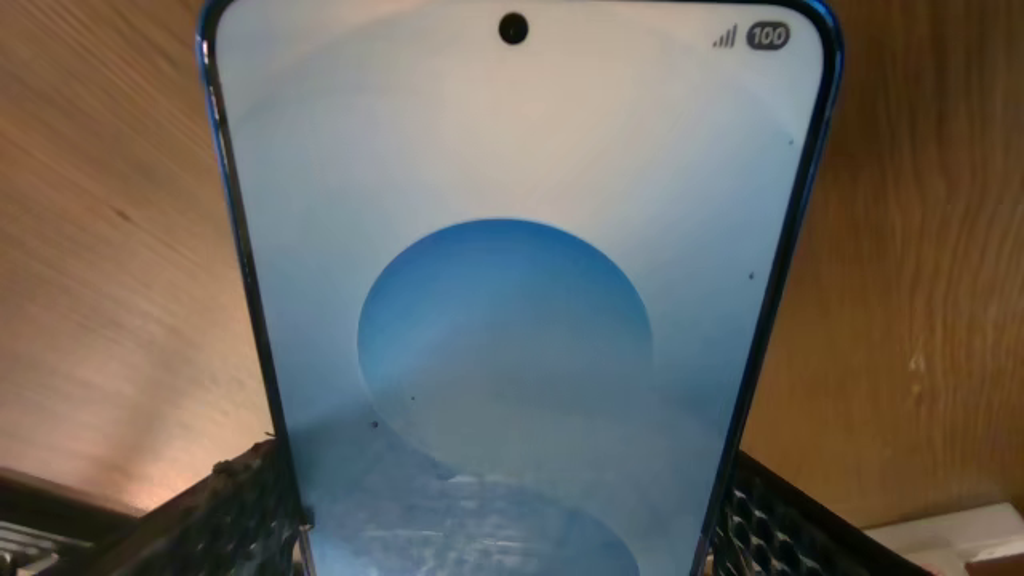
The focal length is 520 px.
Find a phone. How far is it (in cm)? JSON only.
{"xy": [517, 167], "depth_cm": 6.6}
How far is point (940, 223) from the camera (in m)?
0.20
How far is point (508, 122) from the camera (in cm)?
6.4
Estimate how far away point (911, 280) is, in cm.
22.0
